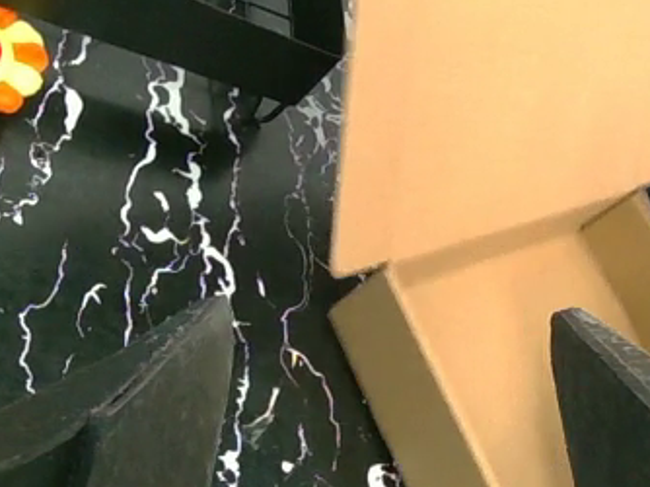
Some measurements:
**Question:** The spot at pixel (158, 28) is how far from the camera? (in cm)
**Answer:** 38.6

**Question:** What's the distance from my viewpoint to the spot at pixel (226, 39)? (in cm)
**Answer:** 39.5

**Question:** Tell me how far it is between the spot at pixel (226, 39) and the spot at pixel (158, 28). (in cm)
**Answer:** 3.4

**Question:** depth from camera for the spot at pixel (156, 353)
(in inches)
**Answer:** 4.4

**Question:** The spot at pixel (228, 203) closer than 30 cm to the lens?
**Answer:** No.

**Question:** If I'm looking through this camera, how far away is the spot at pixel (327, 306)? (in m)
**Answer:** 0.439

